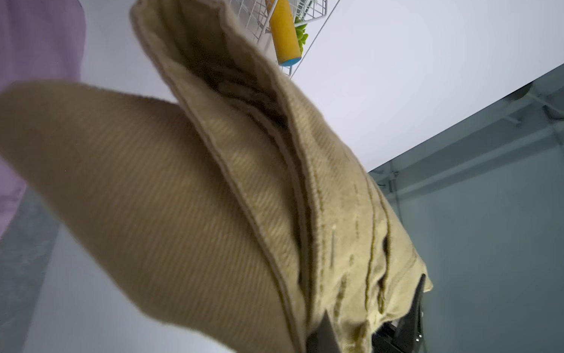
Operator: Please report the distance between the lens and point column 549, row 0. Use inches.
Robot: 17.1 inches
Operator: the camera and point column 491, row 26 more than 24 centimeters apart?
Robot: yes
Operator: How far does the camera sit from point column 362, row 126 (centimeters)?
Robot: 77.6 centimeters
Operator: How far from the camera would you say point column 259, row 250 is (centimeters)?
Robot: 6.6 centimeters
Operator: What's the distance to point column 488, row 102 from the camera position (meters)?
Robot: 0.681 meters
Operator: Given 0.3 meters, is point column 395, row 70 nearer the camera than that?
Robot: no
